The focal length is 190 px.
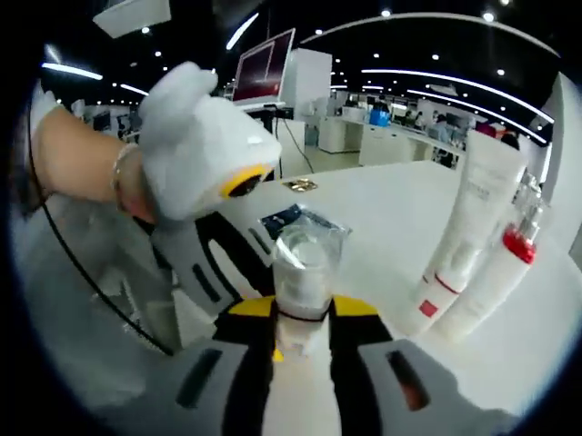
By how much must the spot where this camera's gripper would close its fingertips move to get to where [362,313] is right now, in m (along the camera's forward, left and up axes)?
(-0.046, -0.019, 0.005)

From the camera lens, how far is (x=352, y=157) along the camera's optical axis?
3.483 meters

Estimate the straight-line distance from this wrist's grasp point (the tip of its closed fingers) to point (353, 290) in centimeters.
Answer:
9.0

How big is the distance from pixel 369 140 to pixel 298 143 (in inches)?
52.95

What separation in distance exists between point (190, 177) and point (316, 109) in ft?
14.415

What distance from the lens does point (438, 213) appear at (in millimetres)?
358

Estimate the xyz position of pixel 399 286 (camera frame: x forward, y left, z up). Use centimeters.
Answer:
(19.8, -11.9, -8.9)

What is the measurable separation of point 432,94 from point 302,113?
3.794m

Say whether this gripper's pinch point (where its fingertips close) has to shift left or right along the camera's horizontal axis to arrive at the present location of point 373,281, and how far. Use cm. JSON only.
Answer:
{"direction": "right", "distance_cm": 7.5}

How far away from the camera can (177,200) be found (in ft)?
0.239

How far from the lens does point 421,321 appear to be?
0.399ft

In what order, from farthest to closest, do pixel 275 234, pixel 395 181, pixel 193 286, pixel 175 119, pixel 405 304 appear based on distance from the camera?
1. pixel 395 181
2. pixel 275 234
3. pixel 405 304
4. pixel 193 286
5. pixel 175 119

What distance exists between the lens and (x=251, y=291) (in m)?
0.192

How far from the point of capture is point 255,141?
85mm

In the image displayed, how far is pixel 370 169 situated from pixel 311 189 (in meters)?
0.271

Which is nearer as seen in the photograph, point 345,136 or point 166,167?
point 166,167

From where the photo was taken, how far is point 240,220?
144 mm

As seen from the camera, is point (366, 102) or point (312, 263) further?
point (366, 102)

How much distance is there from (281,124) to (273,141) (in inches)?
76.71

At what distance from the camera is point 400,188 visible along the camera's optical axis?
463mm

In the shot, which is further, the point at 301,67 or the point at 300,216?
the point at 301,67

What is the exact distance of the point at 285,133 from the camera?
1890mm

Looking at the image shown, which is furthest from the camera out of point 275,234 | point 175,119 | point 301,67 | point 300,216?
point 301,67

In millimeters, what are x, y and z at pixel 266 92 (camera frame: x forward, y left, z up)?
(469, 101, 354)

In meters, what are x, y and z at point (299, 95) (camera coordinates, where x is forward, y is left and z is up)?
(3.716, 0.041, 2.656)

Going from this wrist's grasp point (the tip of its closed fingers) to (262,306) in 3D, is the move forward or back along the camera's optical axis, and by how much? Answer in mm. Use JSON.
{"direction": "back", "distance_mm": 35}

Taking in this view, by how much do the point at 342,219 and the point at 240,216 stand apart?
21.4 centimetres
